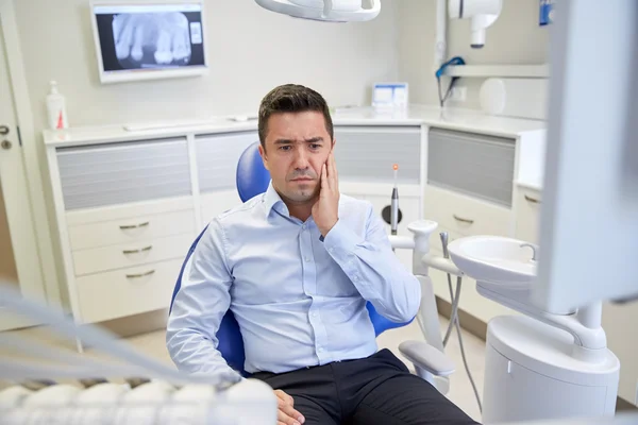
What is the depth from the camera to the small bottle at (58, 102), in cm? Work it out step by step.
Edge pixels: (52, 80), (58, 129)
Real size parallel to the image plane ≈ 26.1 cm
Size in pixels = √((58 - 52)² + (129 - 80)²) = 49 px
Focal length ≈ 540 px
Depth = focal length · real size / size in pixels = 540 · 26.1 / 49 = 287.6 cm
